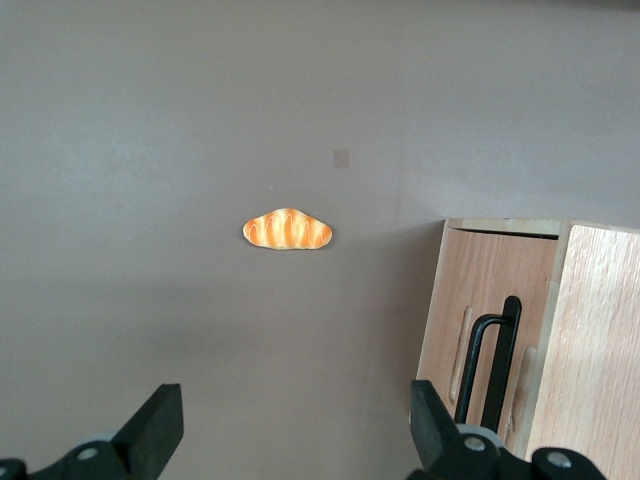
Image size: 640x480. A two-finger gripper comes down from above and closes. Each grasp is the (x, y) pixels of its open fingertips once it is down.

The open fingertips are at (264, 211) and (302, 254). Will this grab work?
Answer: Yes

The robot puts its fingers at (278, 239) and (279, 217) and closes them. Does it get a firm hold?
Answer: No

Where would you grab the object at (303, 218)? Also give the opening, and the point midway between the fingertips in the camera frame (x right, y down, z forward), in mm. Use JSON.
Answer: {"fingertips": [[288, 202], [288, 254]], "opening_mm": 80, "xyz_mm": [-55, -27, 610]}

